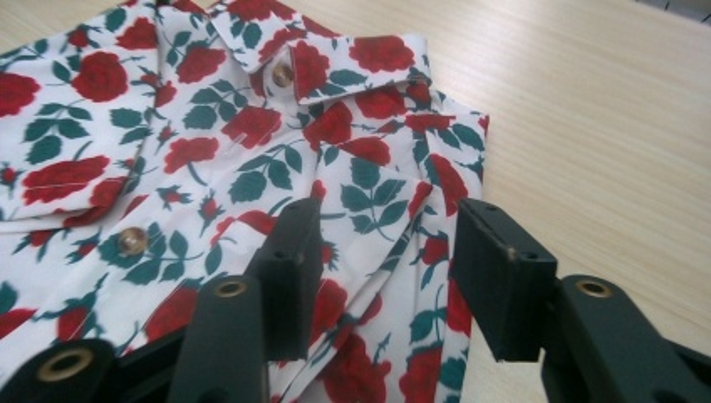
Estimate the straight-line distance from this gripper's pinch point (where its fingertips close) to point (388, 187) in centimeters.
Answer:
8.1

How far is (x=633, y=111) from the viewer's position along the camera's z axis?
10.15 inches

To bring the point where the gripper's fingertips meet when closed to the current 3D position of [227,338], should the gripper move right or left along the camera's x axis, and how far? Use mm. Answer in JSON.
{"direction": "left", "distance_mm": 28}

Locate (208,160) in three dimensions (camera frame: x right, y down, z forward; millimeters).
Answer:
(-79, -22, 197)

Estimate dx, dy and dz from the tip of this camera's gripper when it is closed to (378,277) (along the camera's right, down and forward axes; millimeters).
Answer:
(2, 29, 56)

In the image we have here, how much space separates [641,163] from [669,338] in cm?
11.3

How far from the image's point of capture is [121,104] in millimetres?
213

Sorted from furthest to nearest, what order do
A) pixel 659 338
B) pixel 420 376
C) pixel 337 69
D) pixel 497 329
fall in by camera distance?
pixel 337 69 → pixel 420 376 → pixel 497 329 → pixel 659 338

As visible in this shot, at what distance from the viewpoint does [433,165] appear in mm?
200

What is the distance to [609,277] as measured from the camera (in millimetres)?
180

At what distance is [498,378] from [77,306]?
6.84 inches

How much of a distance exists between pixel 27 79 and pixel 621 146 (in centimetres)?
36.4

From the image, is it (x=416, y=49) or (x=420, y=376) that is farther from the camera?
(x=416, y=49)

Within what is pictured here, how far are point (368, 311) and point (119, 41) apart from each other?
0.744ft

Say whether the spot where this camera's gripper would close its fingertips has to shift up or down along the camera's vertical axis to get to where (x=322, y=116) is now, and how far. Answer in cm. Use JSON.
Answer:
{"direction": "up", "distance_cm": 5.6}

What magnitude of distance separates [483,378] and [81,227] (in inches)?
7.52

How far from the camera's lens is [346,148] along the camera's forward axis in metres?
0.206

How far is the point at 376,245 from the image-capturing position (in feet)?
0.580

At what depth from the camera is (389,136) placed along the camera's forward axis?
21.0cm

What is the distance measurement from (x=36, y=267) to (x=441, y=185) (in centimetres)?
19.1

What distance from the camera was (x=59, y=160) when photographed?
0.609 ft

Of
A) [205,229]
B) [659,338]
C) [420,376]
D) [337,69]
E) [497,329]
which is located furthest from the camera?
[337,69]

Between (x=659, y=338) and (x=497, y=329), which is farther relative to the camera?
(x=497, y=329)

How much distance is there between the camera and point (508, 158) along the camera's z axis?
8.64 inches

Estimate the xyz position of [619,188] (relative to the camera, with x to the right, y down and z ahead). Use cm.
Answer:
(15.7, -0.7, 21.4)

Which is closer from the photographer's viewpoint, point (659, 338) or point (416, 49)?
point (659, 338)

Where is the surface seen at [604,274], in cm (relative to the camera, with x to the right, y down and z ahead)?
(12.4, 3.6, 18.0)
